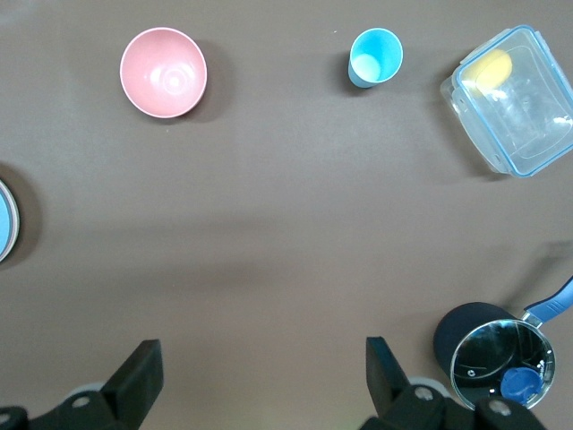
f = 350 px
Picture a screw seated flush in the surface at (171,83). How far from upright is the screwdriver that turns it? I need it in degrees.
6
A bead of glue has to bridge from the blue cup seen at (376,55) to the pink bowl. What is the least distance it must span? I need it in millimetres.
224
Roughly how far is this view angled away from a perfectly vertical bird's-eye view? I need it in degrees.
7
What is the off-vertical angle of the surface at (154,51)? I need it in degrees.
50
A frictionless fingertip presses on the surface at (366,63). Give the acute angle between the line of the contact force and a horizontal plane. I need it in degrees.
84
